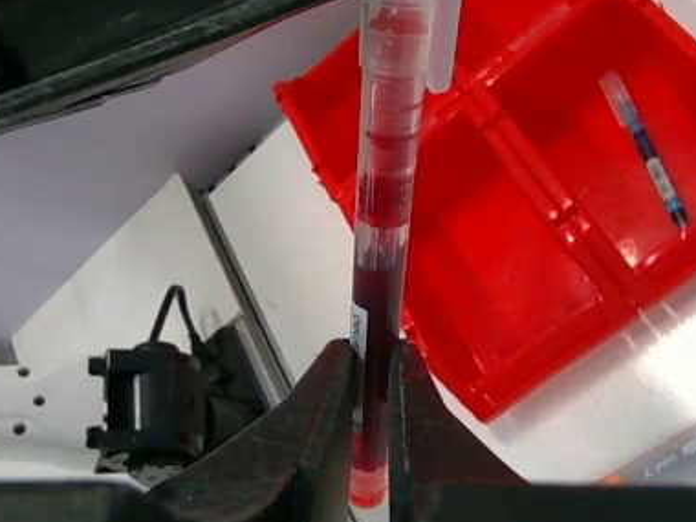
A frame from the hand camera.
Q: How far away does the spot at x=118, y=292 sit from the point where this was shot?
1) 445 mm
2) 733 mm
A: 2) 733 mm
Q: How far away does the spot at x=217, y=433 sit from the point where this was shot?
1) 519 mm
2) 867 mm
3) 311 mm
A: 1) 519 mm
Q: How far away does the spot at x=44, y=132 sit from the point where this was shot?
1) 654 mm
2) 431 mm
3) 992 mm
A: 1) 654 mm
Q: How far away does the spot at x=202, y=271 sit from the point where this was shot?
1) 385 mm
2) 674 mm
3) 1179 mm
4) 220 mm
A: 2) 674 mm
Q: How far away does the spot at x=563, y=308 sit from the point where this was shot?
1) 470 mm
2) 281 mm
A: 1) 470 mm
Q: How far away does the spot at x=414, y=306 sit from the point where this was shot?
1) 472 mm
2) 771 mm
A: 1) 472 mm
